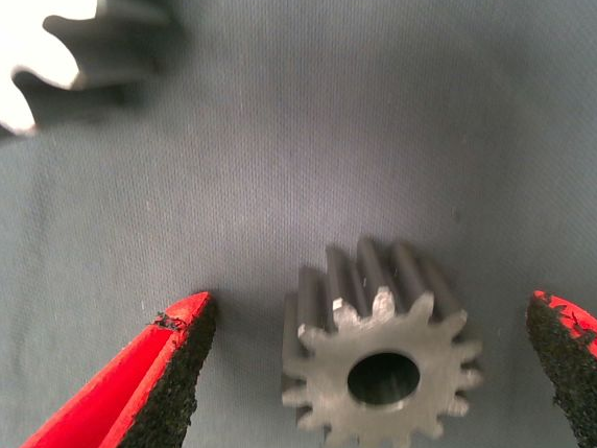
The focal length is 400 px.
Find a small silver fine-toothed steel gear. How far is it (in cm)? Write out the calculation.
Position in the image: (343, 346)
Edges: (283, 339), (480, 350)
Apparent size = √((480 − 283)² + (350 − 339)²) = 197 px
Physical size ≈ 4.0 cm
Distance = focal length × physical size / apparent size = 400 × 4.0 / 197 = 8.1 cm
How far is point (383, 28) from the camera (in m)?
0.08
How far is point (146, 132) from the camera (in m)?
0.08
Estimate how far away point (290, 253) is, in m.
0.10
